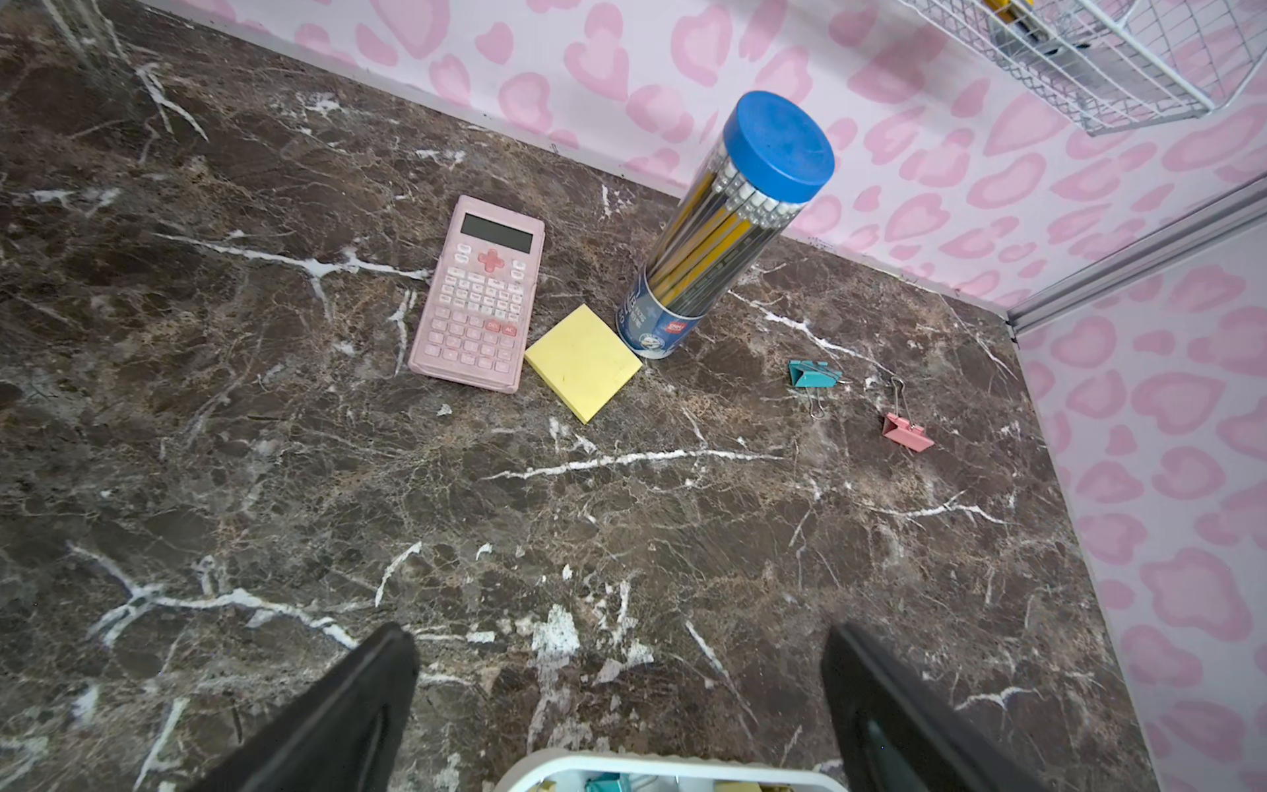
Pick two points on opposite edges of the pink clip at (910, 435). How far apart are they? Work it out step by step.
True size ≈ 6.1 cm
Edge pixels: (883, 421), (932, 446)
Size in pixels = sqrt((932 - 883)^2 + (446 - 421)^2) = 55 px
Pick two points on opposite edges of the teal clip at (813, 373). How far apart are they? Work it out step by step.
True size ≈ 5.4 cm
Edge pixels: (788, 373), (841, 373)
Size in pixels = 841 - 788 = 53 px
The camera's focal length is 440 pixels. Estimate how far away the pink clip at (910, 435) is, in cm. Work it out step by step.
Depth = focal length * true size / size in pixels = 440 * 6.1 / 55 = 48.8 cm
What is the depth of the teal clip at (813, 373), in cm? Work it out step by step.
Depth = focal length * true size / size in pixels = 440 * 5.4 / 53 = 44.8 cm
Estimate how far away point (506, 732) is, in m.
0.279
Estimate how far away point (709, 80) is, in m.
0.444
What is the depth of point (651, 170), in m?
0.519
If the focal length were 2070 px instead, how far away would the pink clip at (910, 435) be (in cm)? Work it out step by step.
Depth = focal length * true size / size in pixels = 2070 * 6.1 / 55 = 229.6 cm
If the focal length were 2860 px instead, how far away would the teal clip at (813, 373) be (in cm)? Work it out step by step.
Depth = focal length * true size / size in pixels = 2860 * 5.4 / 53 = 291.4 cm
